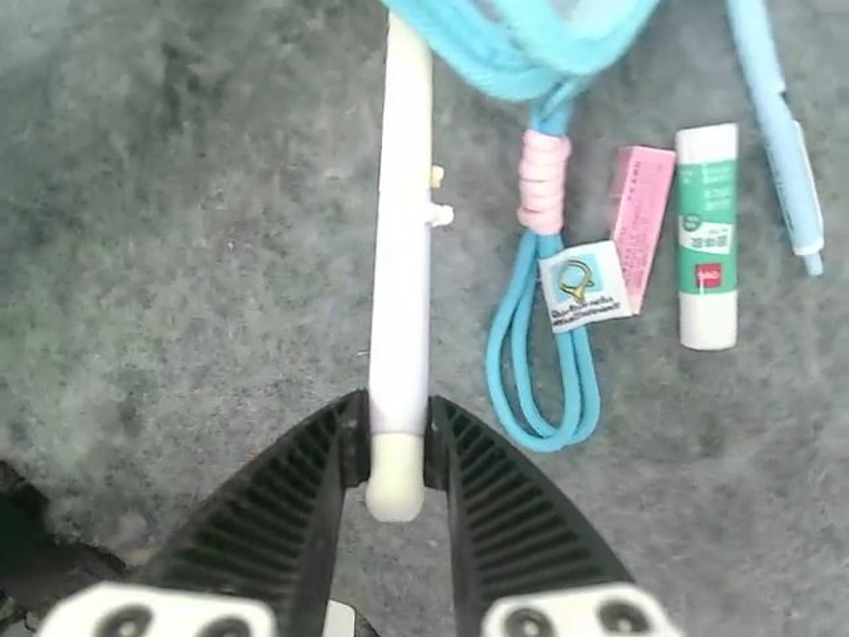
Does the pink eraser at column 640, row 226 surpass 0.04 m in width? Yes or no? No.
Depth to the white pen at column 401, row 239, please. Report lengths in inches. 5.5 in.
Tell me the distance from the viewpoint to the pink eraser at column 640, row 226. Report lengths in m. 0.213 m.
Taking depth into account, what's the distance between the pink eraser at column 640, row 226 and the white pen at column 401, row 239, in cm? 11.0 cm.
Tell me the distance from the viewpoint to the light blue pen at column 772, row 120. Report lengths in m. 0.217 m.
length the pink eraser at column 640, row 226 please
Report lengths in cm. 4.7 cm.
